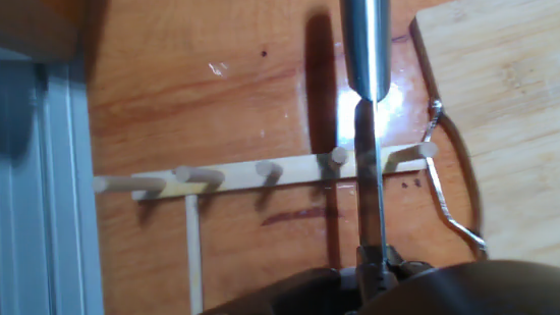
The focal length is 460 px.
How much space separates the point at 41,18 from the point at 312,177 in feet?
0.696

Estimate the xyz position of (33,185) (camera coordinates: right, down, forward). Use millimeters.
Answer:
(-190, 21, 364)

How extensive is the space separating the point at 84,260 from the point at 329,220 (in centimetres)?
18.8

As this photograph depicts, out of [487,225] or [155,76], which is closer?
[487,225]

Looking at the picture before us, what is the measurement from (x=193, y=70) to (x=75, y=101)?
95 millimetres

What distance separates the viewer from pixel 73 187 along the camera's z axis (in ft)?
1.185

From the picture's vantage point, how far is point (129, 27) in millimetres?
363

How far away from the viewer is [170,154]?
1.167 ft

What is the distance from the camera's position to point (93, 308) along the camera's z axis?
1.165ft

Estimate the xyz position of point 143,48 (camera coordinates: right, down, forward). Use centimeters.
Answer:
(-10.6, -8.5, 36.2)

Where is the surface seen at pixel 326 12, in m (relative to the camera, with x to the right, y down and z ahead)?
(0.036, -0.111, 0.352)

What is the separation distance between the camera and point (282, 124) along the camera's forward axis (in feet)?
1.148

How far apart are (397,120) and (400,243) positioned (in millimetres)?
91

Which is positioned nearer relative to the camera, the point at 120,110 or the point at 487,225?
the point at 487,225

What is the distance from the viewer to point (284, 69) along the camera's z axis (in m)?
0.352

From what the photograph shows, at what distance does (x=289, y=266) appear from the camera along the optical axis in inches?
13.57

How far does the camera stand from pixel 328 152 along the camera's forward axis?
1.135ft

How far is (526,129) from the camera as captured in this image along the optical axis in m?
0.319

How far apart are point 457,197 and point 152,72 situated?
24.9 centimetres

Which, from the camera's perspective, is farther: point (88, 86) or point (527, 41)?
point (88, 86)

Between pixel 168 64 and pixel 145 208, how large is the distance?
111mm
